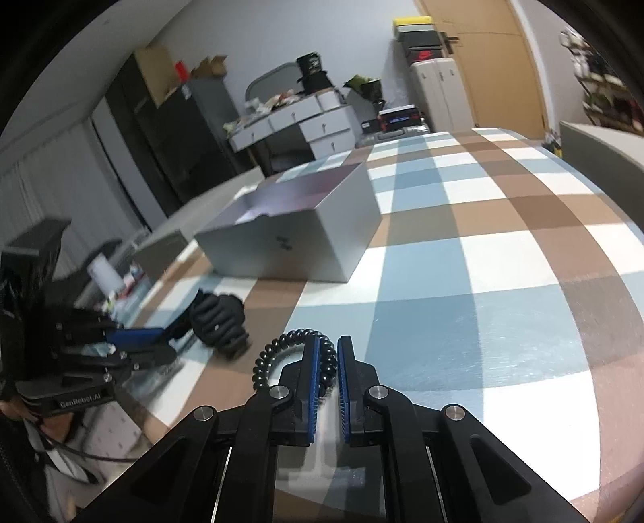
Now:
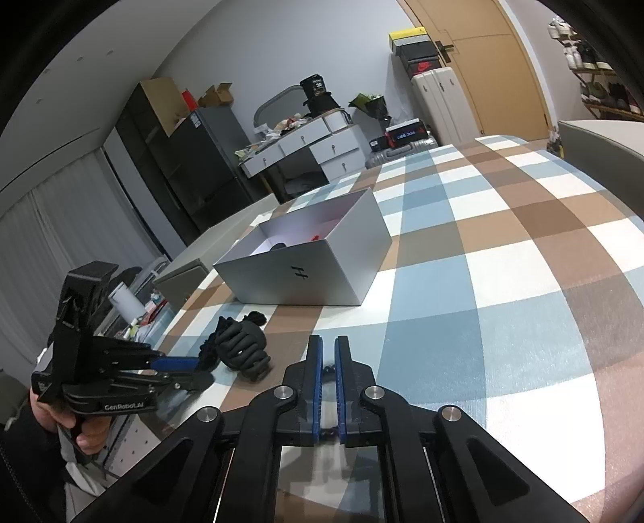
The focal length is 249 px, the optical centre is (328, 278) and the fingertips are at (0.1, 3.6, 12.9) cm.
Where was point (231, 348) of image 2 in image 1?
[206, 322]
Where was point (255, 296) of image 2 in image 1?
[235, 268]
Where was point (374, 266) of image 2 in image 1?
[363, 242]
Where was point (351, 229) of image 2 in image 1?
[343, 201]
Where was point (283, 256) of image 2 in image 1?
[267, 226]
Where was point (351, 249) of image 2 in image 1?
[341, 221]
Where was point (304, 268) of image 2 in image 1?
[290, 239]
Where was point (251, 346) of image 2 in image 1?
[228, 320]
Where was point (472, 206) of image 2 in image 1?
[468, 191]
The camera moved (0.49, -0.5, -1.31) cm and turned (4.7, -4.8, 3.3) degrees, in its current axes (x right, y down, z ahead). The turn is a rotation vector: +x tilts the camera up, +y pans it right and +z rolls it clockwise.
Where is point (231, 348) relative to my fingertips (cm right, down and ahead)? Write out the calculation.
In image 1: (206, 322)
Lens distortion: too large to triangulate
Depth ~ 16.9 cm
Right of the camera ~ -7.2 cm
Down from the camera ~ 5.1 cm
From the fingertips = (right, down, depth) - fingertips = (-7.2, 5.1, 16.9) - (0.1, 3.6, 12.9) = (-7.3, 1.5, 4.0) cm
Would closing now pinch that exact spot? no
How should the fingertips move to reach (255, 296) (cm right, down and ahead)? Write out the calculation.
In image 1: (235, 268)
Lens distortion: small
With the camera's turn undone = (235, 268) rotated by (-4.7, 4.8, -3.3) degrees = (258, 293)
Parallax in x = 258 - 255 = 3 px, too small to triangulate
Depth ~ 27.2 cm
Right of the camera ~ -8.3 cm
Down from the camera ~ 2.0 cm
From the fingertips = (right, down, depth) - fingertips = (-8.3, 2.0, 27.2) - (0.1, 3.6, 12.9) = (-8.4, -1.6, 14.3) cm
Would closing now pinch that exact spot? no
